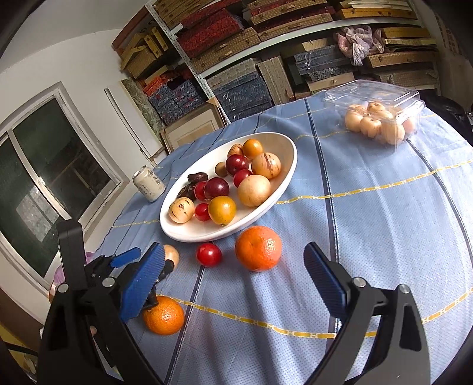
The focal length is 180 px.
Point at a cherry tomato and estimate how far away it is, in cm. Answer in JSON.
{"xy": [209, 254], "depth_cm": 19.9}
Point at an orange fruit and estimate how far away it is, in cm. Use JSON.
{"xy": [258, 246], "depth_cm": 15.9}
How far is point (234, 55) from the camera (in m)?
0.983
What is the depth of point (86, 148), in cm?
109.4
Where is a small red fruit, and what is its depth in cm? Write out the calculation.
Position in the image: (239, 174)
Endpoints: (233, 182), (248, 170)
Span in pixels = sqrt((248 - 233)**2 + (182 - 170)**2) = 19 px
Actual span ~ 2.9 cm
Distance from the camera = focal length * actual span / span in pixels = 180 * 2.9 / 19 = 27.5 cm
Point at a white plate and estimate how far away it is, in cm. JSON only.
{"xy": [194, 230], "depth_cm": 26.3}
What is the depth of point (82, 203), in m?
1.084
